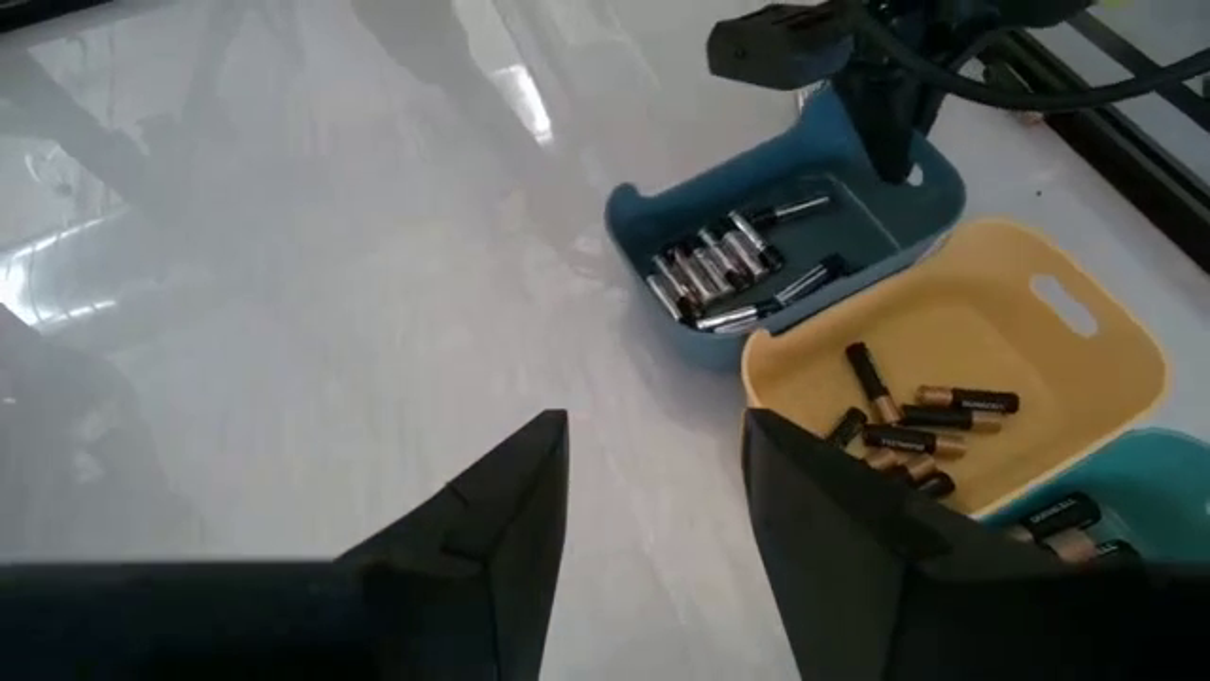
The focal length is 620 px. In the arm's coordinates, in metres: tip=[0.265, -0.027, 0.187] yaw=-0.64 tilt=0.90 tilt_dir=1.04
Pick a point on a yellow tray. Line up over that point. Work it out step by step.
Yellow tray: pixel (955, 322)
Spot straight below the gripper: (684, 593)
Offset right in the image: about 0.147 m
Offset up in the image: about 0.128 m
Image right, in the arm's axes = (cos(yaw), sin(yaw)) = (cos(-0.64), sin(-0.64)) = (0.802, -0.597)
Image up, in the arm's axes = (-sin(yaw), cos(yaw)) = (0.597, 0.802)
Move = offset right * image right + offset up * image up = 0.147 * (0.802, -0.597) + 0.128 * (0.597, 0.802) = (0.194, 0.015) m
Target = tip + move = (0.265, -0.027) + (0.194, 0.015) = (0.459, -0.012) m
Distance to move = sqrt(0.194^2 + 0.015^2) = 0.195 m
Lined up before the move (within 0.02 m)? 0.195 >= 0.02, so no
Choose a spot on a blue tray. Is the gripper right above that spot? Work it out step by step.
Blue tray: pixel (883, 220)
Spot straight below the gripper: (684, 593)
Offset right in the image: about 0.120 m
Offset up in the image: about 0.185 m
Image right, in the arm's axes = (cos(yaw), sin(yaw)) = (cos(-0.64), sin(-0.64)) = (0.802, -0.597)
Image up, in the arm's axes = (-sin(yaw), cos(yaw)) = (0.597, 0.802)
Move = offset right * image right + offset up * image up = 0.120 * (0.802, -0.597) + 0.185 * (0.597, 0.802) = (0.207, 0.077) m
Target = tip + move = (0.265, -0.027) + (0.207, 0.077) = (0.472, 0.050) m
Distance to move = sqrt(0.207^2 + 0.077^2) = 0.221 m
Lined up (within 0.02 m)? 0.221 >= 0.02, so no
